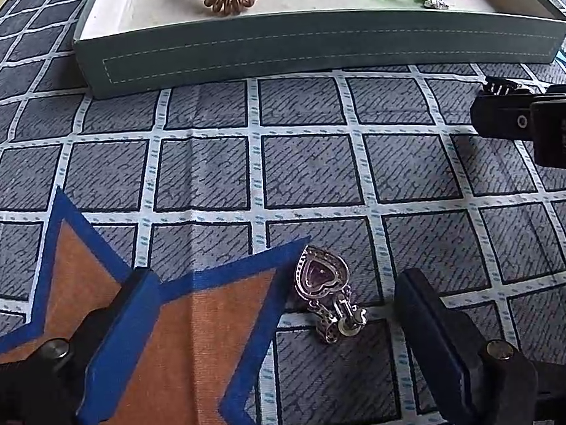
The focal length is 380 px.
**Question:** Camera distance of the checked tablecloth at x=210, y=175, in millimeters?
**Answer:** About 148 millimeters.

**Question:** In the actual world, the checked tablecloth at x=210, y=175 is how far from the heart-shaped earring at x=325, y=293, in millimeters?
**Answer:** About 64 millimeters.

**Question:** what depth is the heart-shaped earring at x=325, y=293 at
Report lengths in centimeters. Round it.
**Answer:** About 11 centimeters.

